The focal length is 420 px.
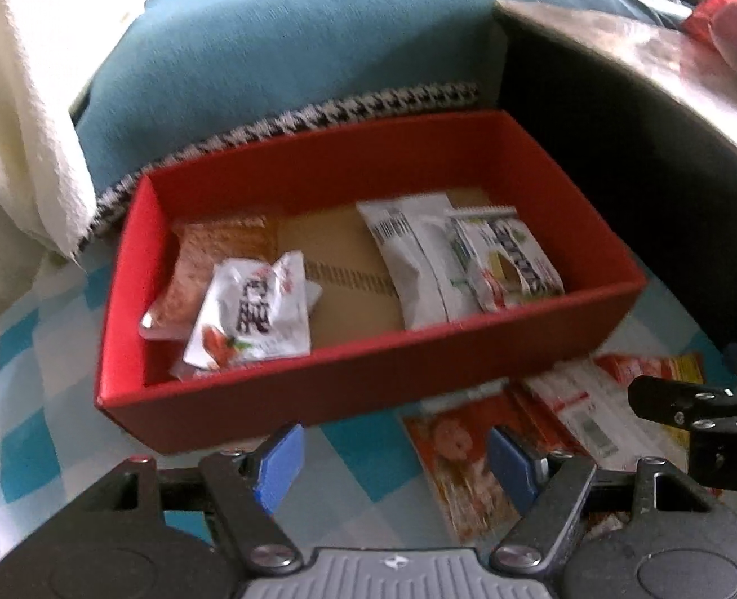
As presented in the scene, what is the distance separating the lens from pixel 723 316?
0.736 feet

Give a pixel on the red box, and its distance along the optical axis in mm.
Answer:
(336,394), 192 mm

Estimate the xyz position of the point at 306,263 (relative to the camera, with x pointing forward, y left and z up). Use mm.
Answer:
(288, 43, 25)

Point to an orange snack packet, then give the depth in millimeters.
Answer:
[457, 470], 183 millimeters

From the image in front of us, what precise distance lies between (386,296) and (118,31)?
1.143 feet

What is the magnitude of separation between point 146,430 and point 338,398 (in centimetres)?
9.8

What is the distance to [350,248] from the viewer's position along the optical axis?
11.60 inches

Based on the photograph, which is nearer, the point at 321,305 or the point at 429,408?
the point at 429,408

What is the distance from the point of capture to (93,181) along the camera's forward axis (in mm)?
237

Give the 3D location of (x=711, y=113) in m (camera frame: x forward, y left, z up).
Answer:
(0.184, -0.220, 0.129)

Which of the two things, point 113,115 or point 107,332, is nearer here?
point 107,332

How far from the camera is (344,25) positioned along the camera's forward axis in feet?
0.87

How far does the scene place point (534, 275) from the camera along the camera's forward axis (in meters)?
0.24

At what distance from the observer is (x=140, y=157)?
0.25m

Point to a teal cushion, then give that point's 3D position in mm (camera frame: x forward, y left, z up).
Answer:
(291,67), at (262, 57, 165)

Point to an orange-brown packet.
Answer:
[212, 258]

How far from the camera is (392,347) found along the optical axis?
0.17 metres

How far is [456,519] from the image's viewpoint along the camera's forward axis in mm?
165

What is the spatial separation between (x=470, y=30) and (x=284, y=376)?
0.33 metres

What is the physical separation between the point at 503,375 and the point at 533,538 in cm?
17.0

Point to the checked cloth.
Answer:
(26, 371)

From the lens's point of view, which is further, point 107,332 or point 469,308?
point 469,308
